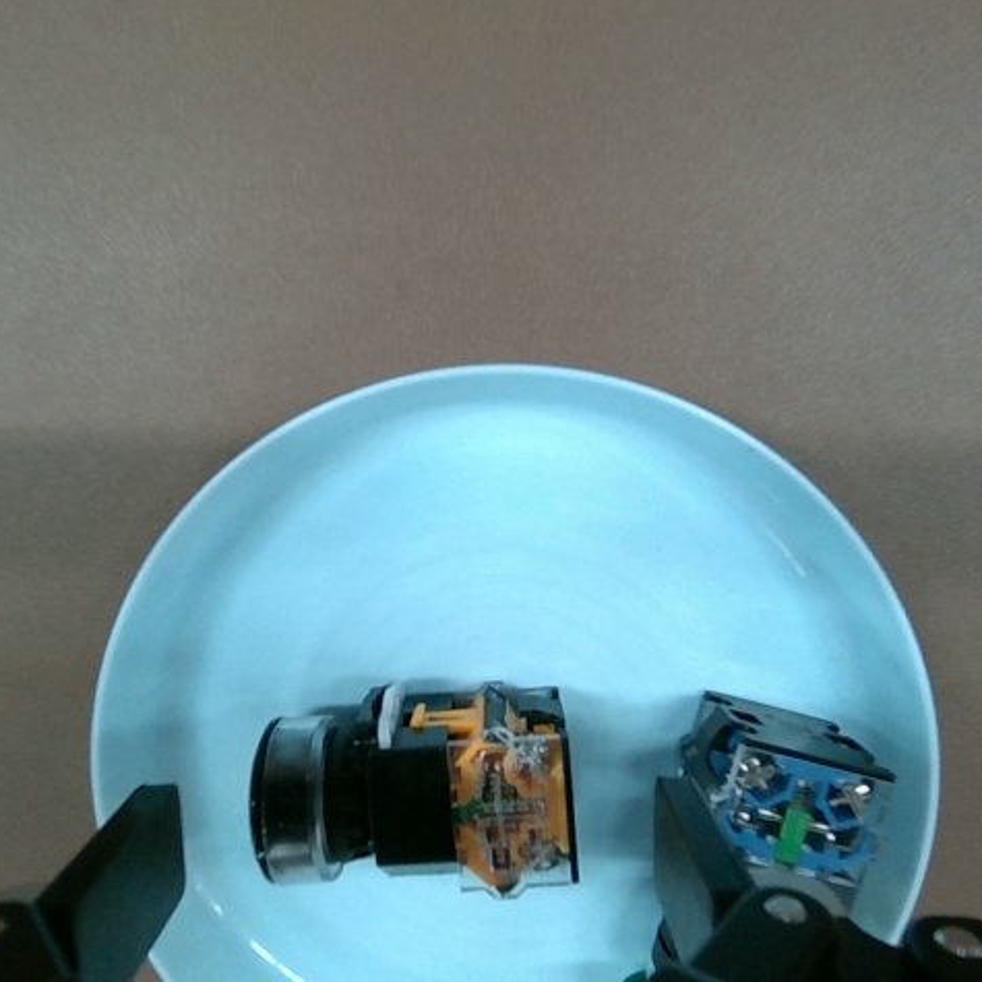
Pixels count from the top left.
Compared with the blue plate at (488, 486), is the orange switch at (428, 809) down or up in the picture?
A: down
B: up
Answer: A
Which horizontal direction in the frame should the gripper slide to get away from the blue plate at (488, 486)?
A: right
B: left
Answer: B
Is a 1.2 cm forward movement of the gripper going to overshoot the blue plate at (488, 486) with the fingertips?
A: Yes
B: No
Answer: B
